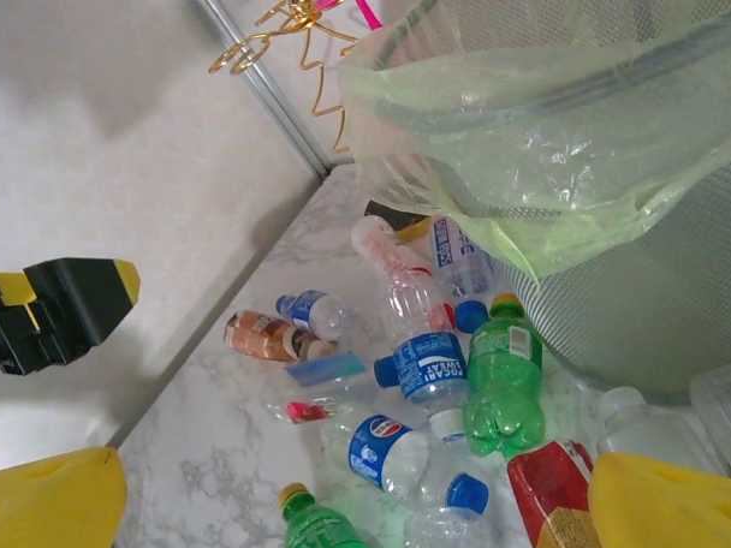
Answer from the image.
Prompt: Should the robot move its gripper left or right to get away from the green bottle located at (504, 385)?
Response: left

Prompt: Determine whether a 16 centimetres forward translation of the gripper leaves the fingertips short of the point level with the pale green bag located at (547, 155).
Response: No

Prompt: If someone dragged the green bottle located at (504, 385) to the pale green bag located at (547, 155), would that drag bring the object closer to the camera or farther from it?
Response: closer

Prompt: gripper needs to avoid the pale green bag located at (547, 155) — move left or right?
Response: left

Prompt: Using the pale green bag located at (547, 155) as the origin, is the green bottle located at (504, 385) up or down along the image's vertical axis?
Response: down

